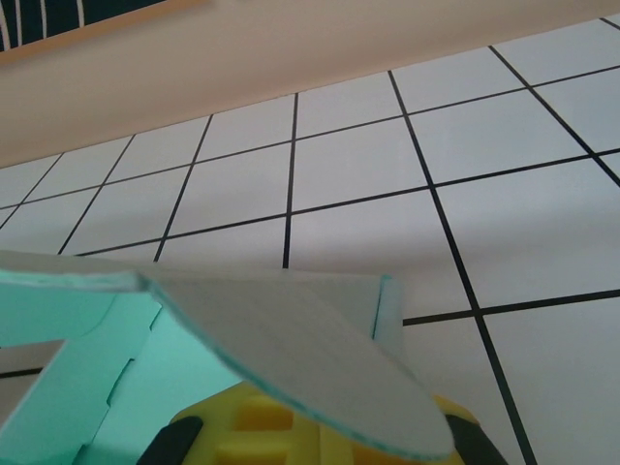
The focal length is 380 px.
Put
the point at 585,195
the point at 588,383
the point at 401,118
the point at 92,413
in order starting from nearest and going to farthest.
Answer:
the point at 588,383 → the point at 92,413 → the point at 585,195 → the point at 401,118

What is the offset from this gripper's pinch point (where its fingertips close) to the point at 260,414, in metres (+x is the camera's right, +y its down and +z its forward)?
(-0.011, -0.001, -0.021)

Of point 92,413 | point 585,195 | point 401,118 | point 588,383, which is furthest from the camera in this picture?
point 401,118

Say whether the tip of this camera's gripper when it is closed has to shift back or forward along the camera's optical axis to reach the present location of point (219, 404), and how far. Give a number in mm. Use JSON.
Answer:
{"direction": "back", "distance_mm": 24}

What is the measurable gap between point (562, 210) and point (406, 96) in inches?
7.26

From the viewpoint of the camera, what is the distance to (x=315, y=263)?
0.23 metres

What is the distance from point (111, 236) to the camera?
1.024 ft

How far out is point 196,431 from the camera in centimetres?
6.1

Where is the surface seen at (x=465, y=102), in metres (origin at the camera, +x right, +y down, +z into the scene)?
(0.130, -0.112, 0.317)

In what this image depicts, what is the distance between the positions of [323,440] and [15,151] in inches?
24.27

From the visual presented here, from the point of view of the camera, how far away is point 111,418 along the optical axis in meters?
0.20

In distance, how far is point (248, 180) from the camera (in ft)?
1.04

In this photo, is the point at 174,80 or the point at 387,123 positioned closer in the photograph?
the point at 387,123

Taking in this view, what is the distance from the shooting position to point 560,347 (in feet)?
0.54

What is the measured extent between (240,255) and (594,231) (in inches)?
8.07

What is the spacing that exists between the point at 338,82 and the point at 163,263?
0.26 metres

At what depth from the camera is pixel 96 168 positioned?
1.357 feet

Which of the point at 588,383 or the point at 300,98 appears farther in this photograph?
the point at 300,98

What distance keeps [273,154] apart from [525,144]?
19.6 centimetres

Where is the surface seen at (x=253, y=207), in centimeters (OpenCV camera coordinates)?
(-4.3, -2.2, 29.0)

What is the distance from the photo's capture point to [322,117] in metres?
0.36

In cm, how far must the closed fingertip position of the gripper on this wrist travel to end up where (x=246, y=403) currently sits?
2.6

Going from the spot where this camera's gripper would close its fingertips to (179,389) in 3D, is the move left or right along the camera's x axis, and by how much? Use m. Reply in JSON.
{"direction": "left", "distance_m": 0.070}

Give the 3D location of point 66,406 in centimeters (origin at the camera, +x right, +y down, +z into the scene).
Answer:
(-11.3, 7.9, 17.5)

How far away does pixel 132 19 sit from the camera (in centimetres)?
39.9

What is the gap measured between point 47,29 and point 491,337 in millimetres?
510

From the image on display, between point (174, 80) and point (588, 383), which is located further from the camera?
point (174, 80)
